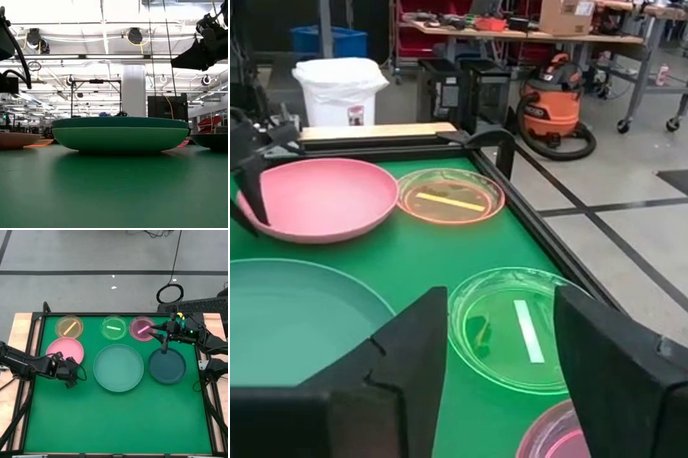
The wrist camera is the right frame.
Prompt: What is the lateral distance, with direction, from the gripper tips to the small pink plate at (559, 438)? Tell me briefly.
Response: It's 6.3 cm to the right.

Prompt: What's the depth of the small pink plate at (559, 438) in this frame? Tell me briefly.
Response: Depth: 30.0 cm.

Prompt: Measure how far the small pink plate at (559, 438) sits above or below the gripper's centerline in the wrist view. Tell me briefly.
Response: It's 19.1 cm down.

